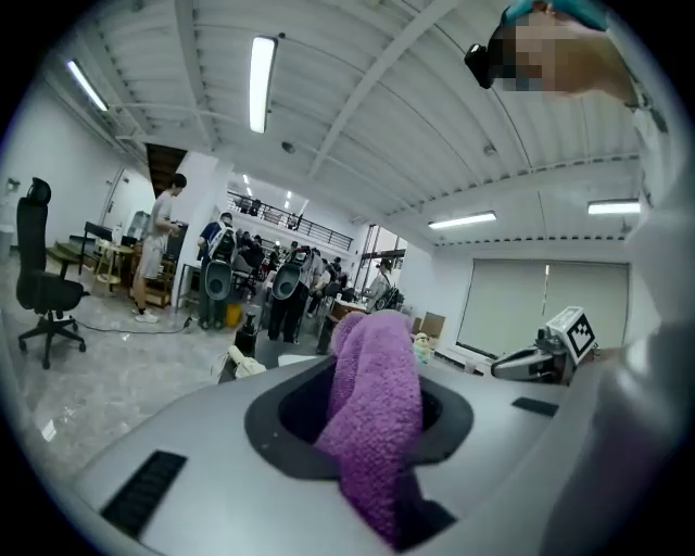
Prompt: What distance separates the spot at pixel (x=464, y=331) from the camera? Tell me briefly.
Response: Depth: 3.33 m.

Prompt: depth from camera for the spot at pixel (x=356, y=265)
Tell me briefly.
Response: Close to 5.02 m.

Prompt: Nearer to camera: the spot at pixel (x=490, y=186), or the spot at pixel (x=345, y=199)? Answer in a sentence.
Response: The spot at pixel (x=490, y=186) is closer to the camera.

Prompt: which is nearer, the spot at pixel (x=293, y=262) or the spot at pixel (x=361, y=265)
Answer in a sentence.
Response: The spot at pixel (x=293, y=262) is closest.

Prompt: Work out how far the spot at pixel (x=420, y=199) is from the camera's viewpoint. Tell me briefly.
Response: Estimated at 2.63 m.

